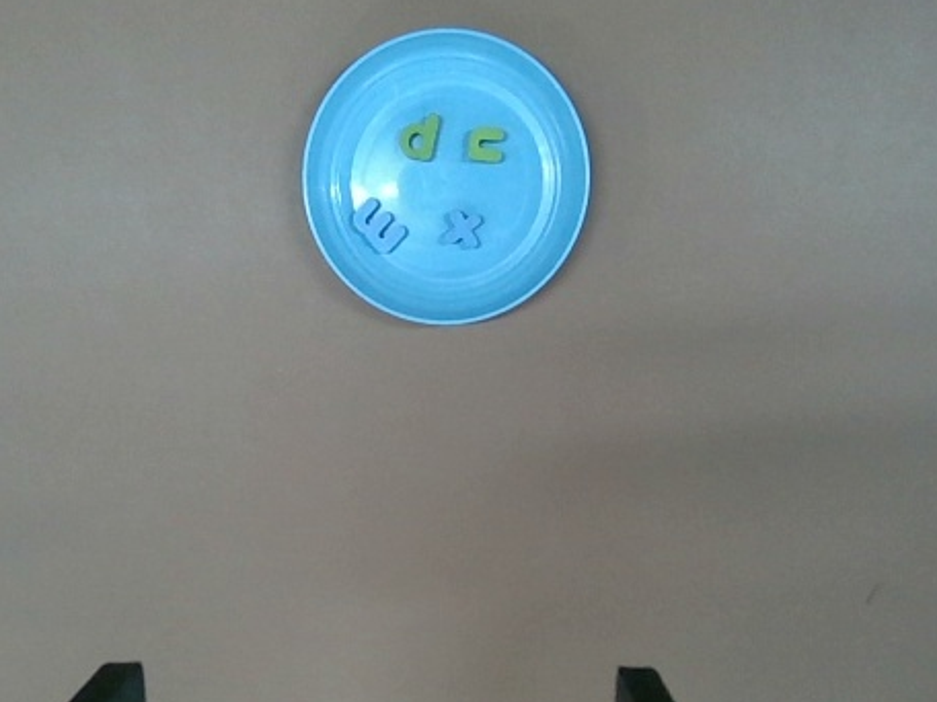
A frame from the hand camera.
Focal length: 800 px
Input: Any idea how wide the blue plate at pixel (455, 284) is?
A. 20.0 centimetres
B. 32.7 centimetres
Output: A
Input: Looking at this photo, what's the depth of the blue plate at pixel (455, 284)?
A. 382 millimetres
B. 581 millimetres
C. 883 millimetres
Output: B
